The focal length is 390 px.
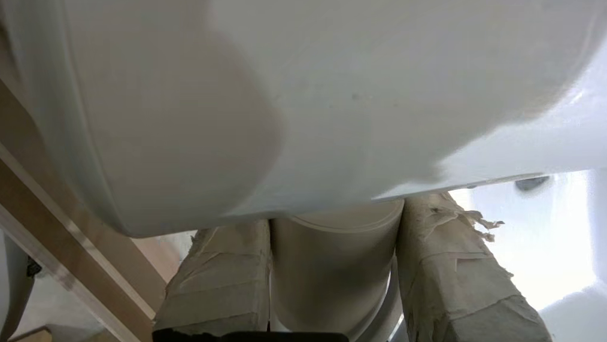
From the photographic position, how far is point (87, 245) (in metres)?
0.734

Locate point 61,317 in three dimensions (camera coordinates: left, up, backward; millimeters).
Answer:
(771, -464, -1207)

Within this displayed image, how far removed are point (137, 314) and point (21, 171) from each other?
1.213 ft

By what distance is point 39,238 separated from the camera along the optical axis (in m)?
0.627

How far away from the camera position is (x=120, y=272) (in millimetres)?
799

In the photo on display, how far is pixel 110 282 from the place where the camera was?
76.0 centimetres

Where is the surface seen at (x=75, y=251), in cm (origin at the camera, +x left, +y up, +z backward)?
(41.7, -14.7, -69.5)

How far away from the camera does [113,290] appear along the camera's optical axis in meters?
0.762

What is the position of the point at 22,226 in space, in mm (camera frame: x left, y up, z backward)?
(445, -88, -600)

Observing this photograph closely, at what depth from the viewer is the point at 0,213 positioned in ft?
1.858

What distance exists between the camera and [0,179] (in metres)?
0.586

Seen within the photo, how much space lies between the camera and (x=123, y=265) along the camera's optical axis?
81.9 centimetres

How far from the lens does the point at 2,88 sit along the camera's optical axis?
64.9 centimetres
